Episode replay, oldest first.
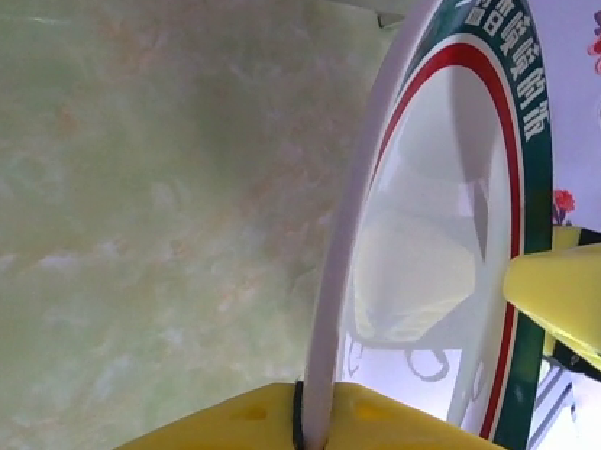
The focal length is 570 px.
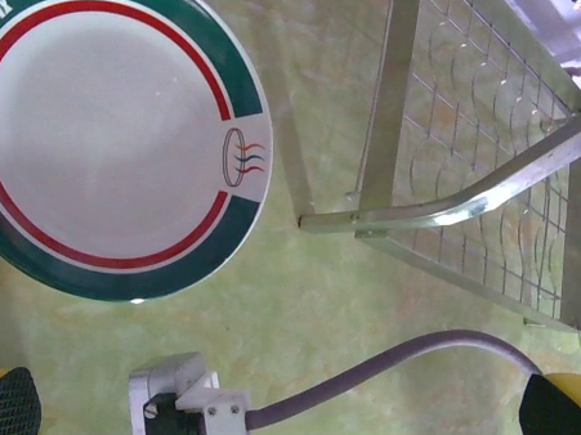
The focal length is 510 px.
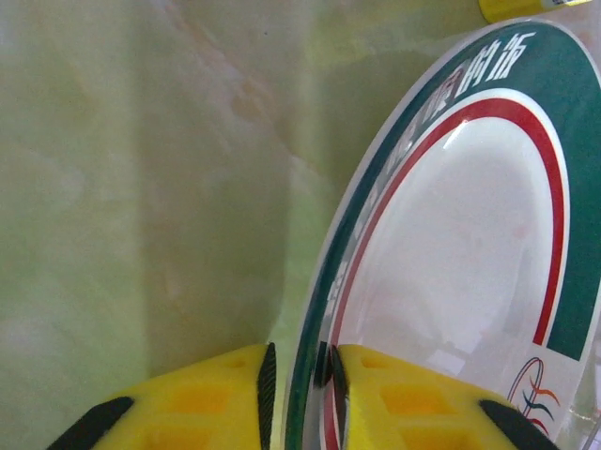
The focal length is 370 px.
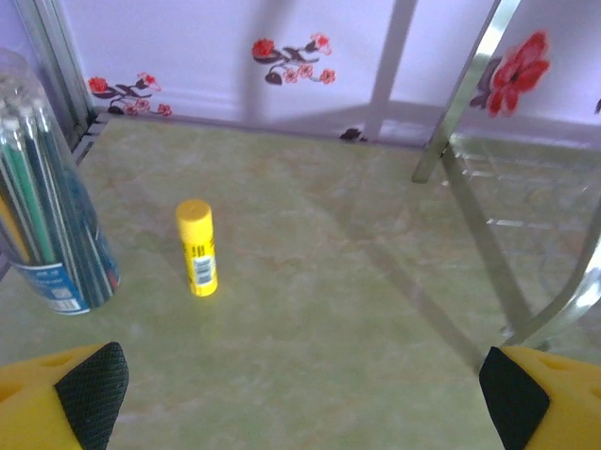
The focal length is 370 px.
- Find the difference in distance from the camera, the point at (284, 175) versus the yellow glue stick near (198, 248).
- 18.4cm
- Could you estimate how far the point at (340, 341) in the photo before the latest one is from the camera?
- 9.6cm
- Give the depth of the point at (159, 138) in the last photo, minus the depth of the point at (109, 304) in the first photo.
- 25.5cm
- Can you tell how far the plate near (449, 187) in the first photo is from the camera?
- 16.5cm
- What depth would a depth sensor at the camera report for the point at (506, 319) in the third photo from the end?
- 59.9cm
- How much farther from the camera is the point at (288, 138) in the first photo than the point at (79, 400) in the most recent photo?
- 26.7cm
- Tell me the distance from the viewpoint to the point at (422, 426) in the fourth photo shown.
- 29.3cm
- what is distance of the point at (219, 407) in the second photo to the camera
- 19.2cm
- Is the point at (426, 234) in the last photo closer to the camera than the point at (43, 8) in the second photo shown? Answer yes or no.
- No
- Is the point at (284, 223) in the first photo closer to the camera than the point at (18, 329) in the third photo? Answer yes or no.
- No
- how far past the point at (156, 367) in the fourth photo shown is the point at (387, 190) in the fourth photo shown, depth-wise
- 18.4cm
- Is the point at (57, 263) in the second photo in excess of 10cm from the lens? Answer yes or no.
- Yes
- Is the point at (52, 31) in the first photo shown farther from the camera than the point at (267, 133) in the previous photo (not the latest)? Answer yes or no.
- Yes
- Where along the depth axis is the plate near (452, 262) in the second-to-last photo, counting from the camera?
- 13.4cm
